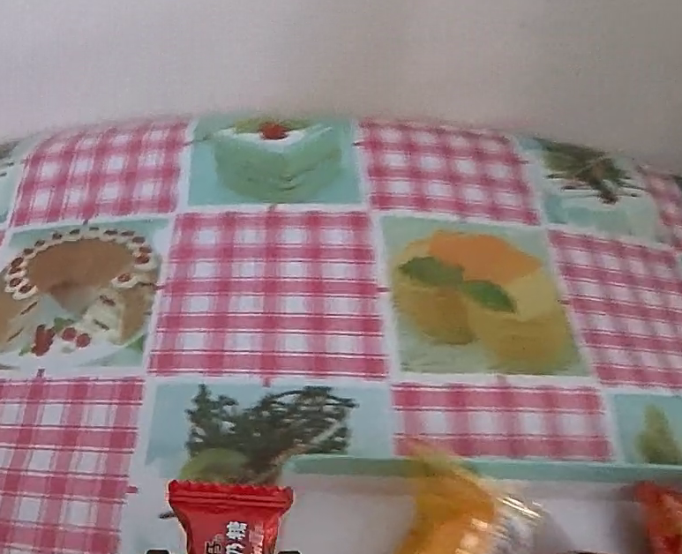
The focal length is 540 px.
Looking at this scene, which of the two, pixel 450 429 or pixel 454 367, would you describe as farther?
pixel 454 367

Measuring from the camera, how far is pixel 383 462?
0.205 metres

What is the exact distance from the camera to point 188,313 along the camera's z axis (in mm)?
285

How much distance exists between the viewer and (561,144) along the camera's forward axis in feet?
1.391

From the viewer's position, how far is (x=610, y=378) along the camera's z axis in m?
0.281

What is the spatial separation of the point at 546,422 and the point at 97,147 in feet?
1.121

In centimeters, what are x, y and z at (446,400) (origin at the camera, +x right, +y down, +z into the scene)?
(5.4, 5.8, 26.2)

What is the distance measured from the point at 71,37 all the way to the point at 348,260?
273 millimetres

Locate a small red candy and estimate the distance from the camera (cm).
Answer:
(228, 534), 10.5 cm

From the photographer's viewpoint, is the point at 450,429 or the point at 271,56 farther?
the point at 271,56

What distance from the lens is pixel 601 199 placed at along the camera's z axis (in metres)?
0.385

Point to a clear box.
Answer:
(514, 474)

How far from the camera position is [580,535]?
214 mm

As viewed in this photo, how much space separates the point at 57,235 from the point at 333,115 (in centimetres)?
21.8

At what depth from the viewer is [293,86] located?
0.405 meters

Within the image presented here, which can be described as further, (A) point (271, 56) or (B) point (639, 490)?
(A) point (271, 56)

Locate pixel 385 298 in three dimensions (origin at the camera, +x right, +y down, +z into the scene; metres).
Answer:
(0.025, 0.012, 0.304)

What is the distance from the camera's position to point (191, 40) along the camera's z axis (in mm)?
374

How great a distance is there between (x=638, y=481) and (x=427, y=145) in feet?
0.851
